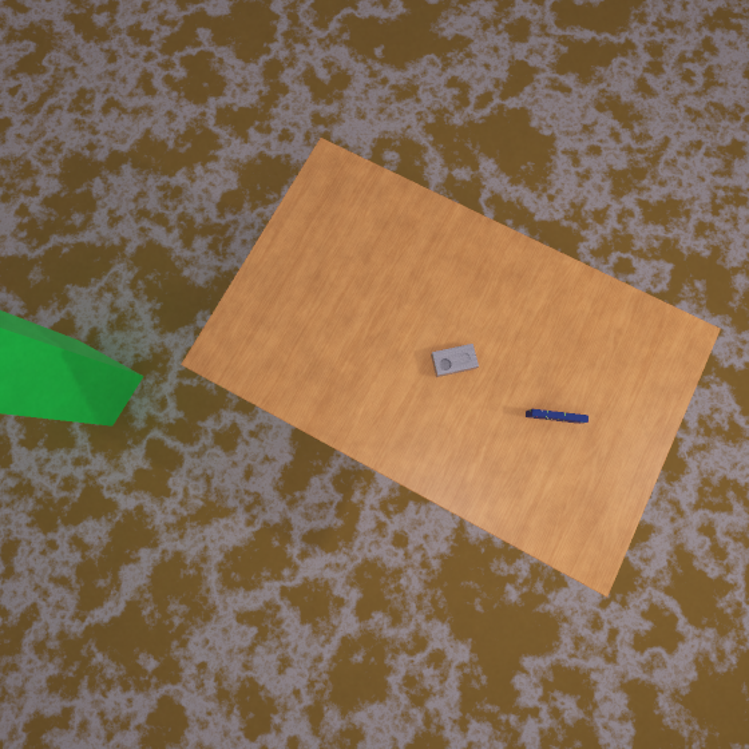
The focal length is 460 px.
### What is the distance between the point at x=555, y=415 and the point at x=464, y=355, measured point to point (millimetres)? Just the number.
255

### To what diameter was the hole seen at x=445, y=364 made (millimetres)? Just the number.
30

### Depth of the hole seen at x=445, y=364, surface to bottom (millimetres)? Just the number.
18

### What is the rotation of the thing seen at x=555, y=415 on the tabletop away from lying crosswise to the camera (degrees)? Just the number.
7

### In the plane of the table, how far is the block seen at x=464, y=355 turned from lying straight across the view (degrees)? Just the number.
12

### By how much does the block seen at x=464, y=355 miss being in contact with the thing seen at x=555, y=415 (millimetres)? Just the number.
158

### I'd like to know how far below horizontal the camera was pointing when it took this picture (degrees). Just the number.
80

